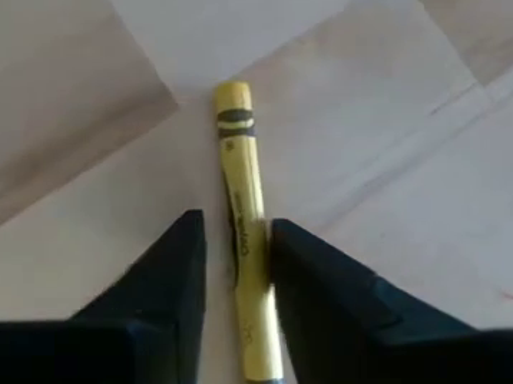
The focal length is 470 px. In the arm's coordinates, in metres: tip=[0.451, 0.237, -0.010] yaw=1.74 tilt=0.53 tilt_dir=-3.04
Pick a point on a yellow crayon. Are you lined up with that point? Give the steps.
Yellow crayon: at (244, 219)
Going straight down, the gripper lands at: (248, 233)
Error right in the image ≈ -0.004 m
Error up in the image ≈ 0.003 m
Image right, in the arm's axes = (cos(yaw), sin(yaw)) = (cos(1.74), sin(1.74)) = (-0.168, 0.986)
Image up, in the arm's axes = (-sin(yaw), cos(yaw)) = (-0.986, -0.168)
Move = error right × image right + error up × image up = -0.004 × (-0.168, 0.986) + 0.003 × (-0.986, -0.168) = (-0.002, -0.004) m
Target = tip + move = (0.451, 0.237) + (-0.002, -0.004) = (0.449, 0.233) m
Length of the move = √((-0.002)² + (-0.004)²) = 0.004 m
Lined up (within 0.02 m)? 0.004 < 0.02, so yes
